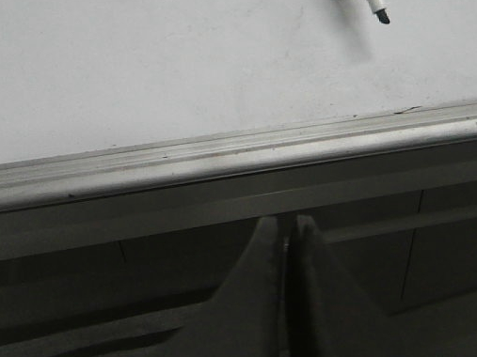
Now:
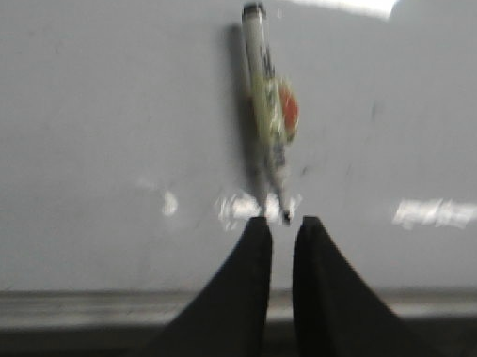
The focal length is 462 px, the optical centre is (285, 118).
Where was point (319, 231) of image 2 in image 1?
on the gripper
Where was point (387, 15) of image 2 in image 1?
out of view
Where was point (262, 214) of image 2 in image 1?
[356, 30]
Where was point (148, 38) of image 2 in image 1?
out of view
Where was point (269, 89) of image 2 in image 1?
out of view
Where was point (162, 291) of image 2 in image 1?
[266, 128]
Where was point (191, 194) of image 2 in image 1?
[271, 22]
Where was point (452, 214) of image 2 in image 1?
out of view
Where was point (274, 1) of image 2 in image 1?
out of view
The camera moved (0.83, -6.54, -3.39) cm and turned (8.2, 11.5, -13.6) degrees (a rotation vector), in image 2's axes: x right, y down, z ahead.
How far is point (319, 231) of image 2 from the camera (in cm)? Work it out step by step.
Match in image 1: it moves with the camera, so can't triangulate
Estimated depth ≈ 10.3 cm
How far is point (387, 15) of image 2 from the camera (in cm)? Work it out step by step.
Match in image 1: out of view, so can't triangulate
Estimated depth ≈ 33.5 cm
